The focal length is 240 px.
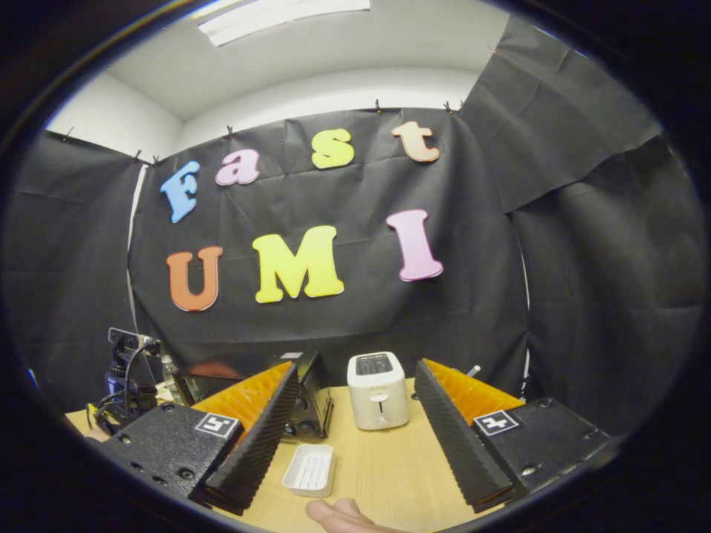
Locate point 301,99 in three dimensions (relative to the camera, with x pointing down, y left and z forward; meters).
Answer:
(-1.406, 0.387, 1.316)

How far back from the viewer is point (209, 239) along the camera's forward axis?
0.919 m

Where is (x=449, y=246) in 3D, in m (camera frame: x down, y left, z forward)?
(-0.090, -0.373, 0.896)

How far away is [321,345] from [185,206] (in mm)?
989

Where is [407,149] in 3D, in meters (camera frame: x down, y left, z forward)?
(-0.610, -0.243, 0.961)

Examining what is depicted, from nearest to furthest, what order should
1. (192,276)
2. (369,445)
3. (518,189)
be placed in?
(369,445) < (518,189) < (192,276)

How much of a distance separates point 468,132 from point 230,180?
1.227 metres

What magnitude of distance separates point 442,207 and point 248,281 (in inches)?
33.77

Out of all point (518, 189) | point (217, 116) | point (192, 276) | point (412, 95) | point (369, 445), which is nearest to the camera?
point (369, 445)

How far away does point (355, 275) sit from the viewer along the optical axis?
0.897 m

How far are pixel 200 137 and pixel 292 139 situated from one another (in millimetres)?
1181

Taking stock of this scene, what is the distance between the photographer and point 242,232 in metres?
0.934

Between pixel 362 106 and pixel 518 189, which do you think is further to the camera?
pixel 362 106

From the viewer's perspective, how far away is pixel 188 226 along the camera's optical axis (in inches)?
36.40

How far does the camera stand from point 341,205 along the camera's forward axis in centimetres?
95.3

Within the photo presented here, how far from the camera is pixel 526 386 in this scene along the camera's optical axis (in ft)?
2.423

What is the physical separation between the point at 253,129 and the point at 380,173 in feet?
2.511

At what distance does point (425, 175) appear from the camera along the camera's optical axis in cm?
94.4

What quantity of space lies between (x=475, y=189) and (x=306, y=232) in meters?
0.769

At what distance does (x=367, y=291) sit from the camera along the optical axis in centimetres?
88.2

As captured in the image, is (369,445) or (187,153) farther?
(187,153)

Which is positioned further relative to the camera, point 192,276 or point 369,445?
point 192,276

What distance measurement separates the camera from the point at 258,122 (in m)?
1.061
